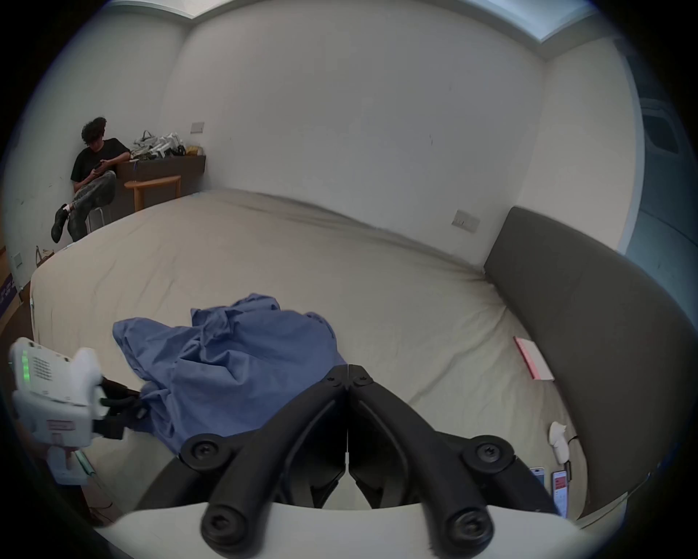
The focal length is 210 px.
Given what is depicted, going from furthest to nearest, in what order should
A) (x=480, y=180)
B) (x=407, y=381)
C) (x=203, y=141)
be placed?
1. (x=203, y=141)
2. (x=480, y=180)
3. (x=407, y=381)

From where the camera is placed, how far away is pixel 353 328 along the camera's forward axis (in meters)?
0.476

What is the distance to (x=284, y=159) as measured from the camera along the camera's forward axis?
1177 millimetres

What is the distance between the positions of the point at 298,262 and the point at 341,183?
77.3cm

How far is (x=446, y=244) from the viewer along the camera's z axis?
125.2 cm

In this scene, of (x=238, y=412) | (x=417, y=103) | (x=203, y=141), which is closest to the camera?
(x=238, y=412)

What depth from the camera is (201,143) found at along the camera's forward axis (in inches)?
46.08

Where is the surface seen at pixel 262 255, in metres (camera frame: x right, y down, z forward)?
(-0.287, -0.081, 0.640)

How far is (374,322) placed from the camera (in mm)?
514

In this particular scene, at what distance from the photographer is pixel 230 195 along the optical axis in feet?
3.749

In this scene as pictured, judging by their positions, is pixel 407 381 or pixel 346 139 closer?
pixel 407 381

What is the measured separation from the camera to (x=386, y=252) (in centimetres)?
95.2

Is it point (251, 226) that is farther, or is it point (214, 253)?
point (251, 226)

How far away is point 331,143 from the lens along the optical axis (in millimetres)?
1088

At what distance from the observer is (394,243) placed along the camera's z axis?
1100mm

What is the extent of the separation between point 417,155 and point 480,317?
37.54 inches

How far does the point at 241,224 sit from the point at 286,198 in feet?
1.898

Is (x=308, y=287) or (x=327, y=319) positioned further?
(x=308, y=287)

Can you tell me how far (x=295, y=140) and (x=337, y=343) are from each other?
1.280m

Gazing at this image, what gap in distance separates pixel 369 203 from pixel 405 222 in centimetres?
25.7

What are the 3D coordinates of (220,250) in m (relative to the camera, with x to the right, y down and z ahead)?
(-0.424, -0.095, 0.590)

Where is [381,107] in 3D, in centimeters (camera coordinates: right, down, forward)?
(19.0, -101.8, 93.3)

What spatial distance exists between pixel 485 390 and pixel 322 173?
1.339 m
